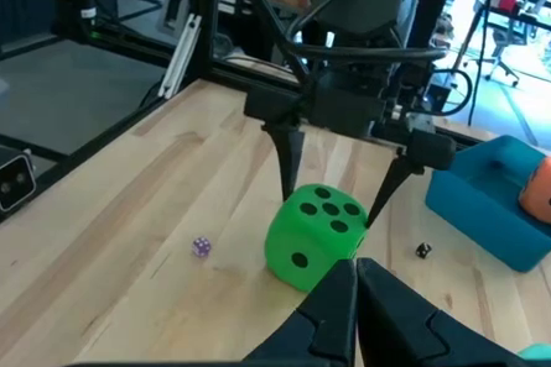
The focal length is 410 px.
Question: Is the bright green die on the gripper's line, within 4 centimeters? Write 1 for yes and 0 for no.
Answer: 0

Question: The bright green die — how far ahead of the fingertips along the approach axis?
Answer: ~23.1 centimeters

